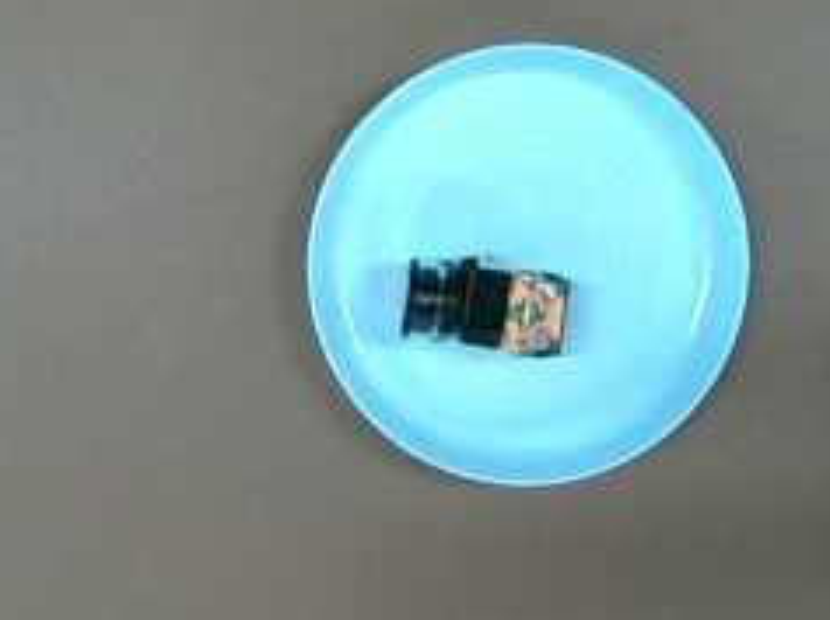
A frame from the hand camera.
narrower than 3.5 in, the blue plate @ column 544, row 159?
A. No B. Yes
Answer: A
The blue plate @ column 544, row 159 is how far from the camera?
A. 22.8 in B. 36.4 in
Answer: A
